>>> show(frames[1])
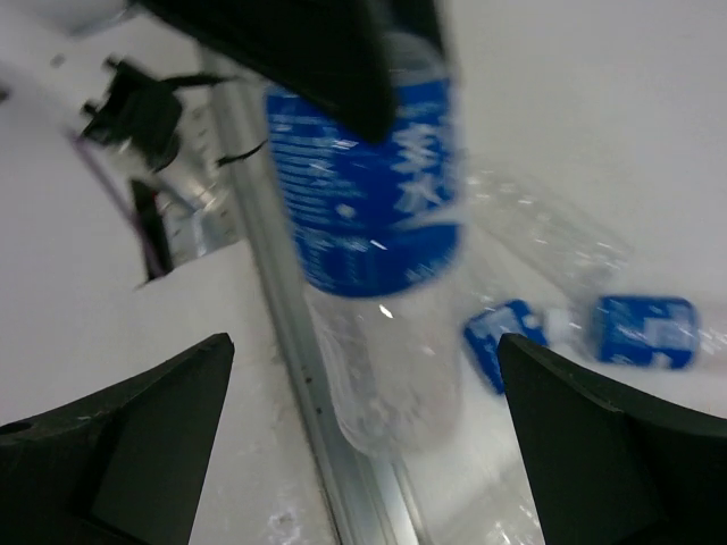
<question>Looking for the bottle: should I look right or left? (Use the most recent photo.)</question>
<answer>right</answer>
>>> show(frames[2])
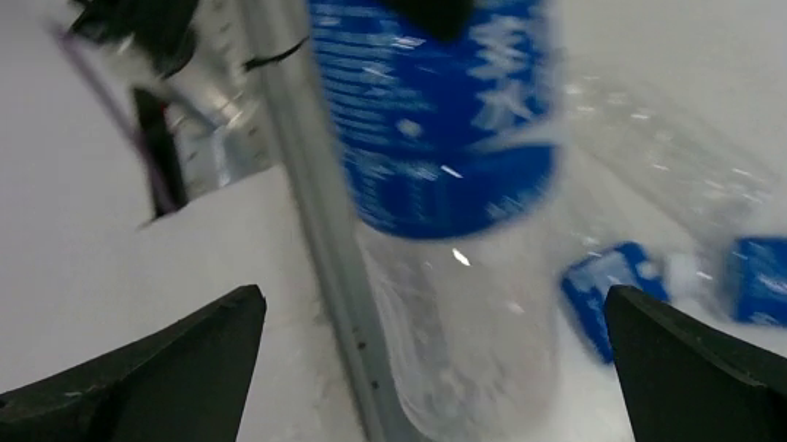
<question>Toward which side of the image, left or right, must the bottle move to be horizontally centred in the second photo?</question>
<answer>left</answer>
